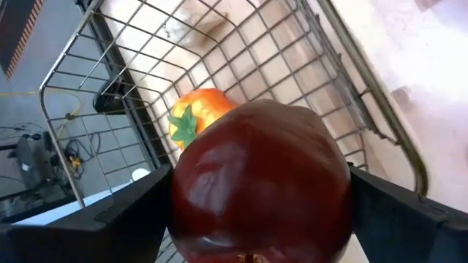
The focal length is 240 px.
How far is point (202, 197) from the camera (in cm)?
7.6
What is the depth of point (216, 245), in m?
0.073
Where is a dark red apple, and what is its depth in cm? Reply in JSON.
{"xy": [260, 179], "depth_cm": 7.3}
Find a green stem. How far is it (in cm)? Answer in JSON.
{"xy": [185, 126], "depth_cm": 23.1}
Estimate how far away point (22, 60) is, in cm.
244.6
